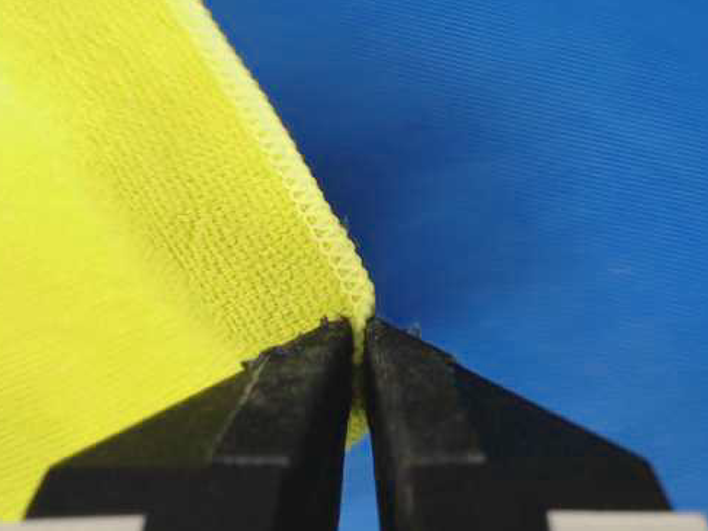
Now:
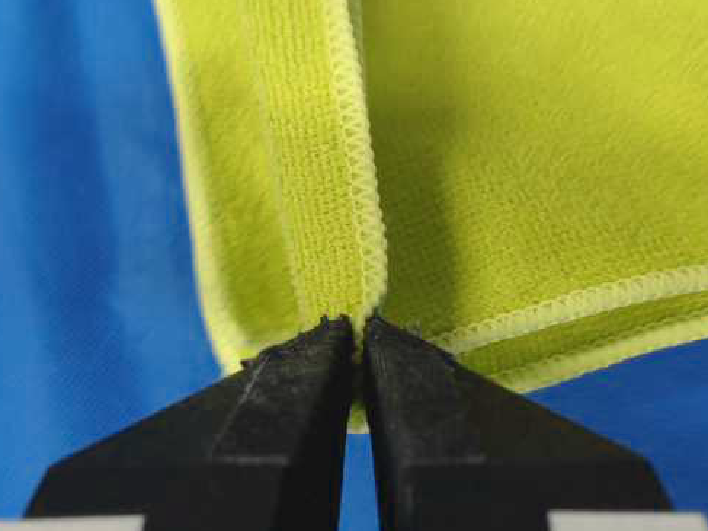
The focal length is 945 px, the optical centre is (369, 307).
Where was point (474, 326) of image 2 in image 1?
out of view
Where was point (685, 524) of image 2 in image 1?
on the gripper
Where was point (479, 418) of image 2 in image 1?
on the gripper
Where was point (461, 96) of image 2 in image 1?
out of view
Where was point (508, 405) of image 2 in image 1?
on the gripper
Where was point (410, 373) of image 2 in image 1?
on the gripper
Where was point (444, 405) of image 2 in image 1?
on the gripper
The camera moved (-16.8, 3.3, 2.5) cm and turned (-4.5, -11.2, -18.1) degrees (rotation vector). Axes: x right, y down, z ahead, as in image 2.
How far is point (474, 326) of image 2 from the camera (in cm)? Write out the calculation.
Same point in image 1: out of view, so can't triangulate
Estimated depth ~ 18.3 cm
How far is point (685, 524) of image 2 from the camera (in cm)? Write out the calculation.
Same point in image 1: it moves with the camera, so can't triangulate
Estimated depth ~ 7.4 cm
